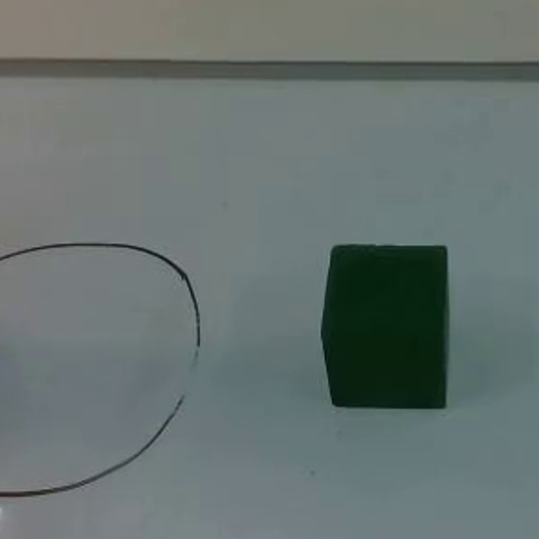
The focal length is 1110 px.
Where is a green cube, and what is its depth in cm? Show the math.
Location: (387, 299)
Edges: (385, 246), (385, 407)
Apparent span = 407 - 246 = 161 px
Actual span: about 6.7 cm
Distance from the camera = focal length * actual span / apparent span = 1110 * 6.7 / 161 = 46.2 cm
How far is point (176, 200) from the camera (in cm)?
56.3
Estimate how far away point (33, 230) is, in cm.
55.8
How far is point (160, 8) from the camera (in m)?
0.685
